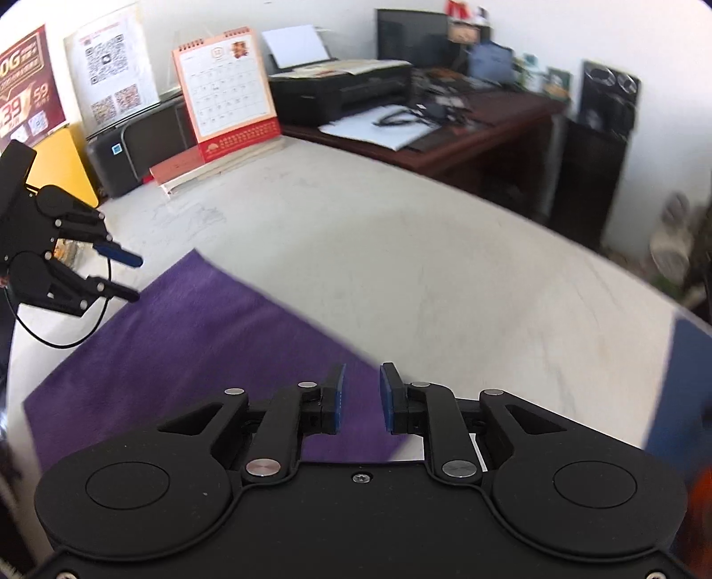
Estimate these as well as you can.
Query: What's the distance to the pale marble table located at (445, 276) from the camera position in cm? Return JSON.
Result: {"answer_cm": 31.8}
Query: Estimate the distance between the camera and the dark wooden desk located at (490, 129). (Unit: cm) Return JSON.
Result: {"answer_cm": 74.3}
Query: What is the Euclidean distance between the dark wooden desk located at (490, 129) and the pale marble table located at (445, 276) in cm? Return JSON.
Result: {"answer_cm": 63.9}
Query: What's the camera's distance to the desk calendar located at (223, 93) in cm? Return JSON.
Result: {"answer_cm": 50.8}
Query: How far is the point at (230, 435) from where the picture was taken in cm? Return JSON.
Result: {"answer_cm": 7.5}
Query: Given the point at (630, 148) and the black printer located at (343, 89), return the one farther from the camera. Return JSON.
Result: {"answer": "point at (630, 148)"}
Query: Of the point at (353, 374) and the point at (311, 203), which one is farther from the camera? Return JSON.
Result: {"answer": "point at (311, 203)"}
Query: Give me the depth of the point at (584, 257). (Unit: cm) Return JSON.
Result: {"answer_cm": 32.0}
